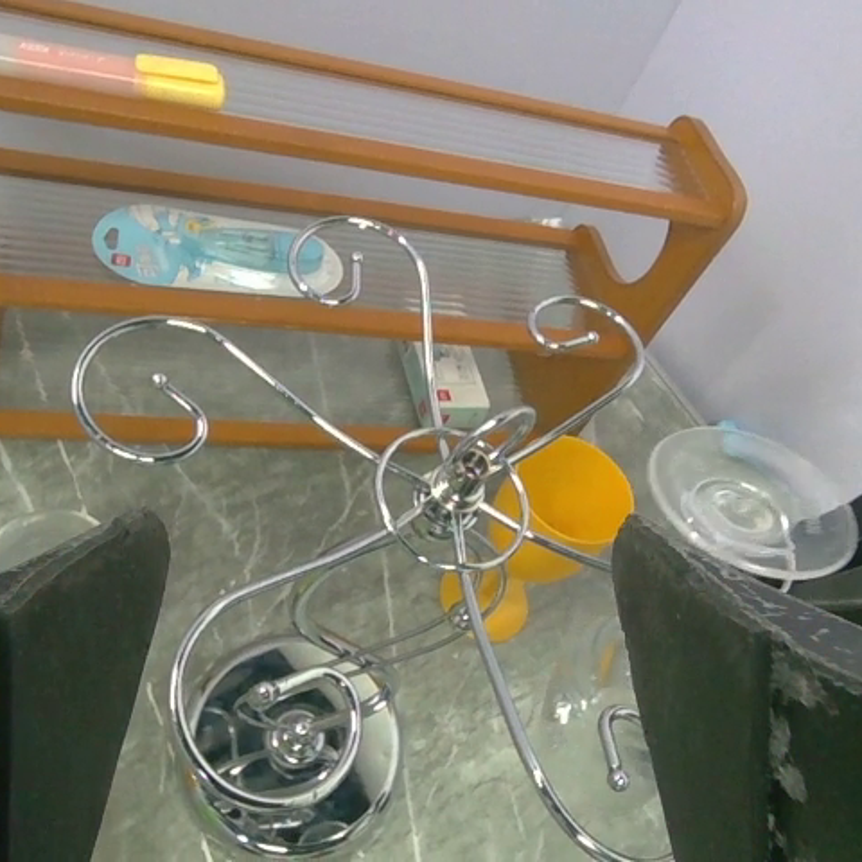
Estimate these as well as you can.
Query: Can you tell me the distance from the gripper's fingers to the rack at (318,108), in metres? Answer in a sentence.
Result: Distance is 0.368m.
